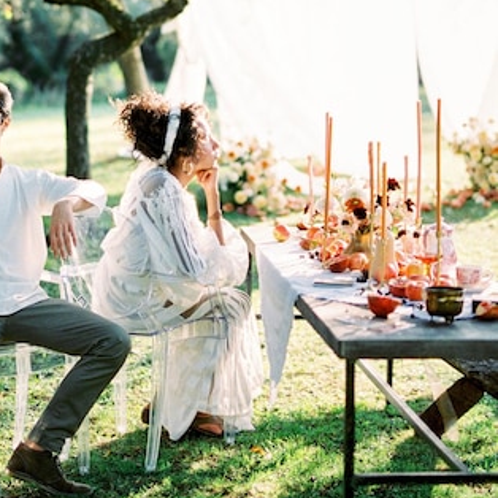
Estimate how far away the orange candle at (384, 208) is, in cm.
372.0
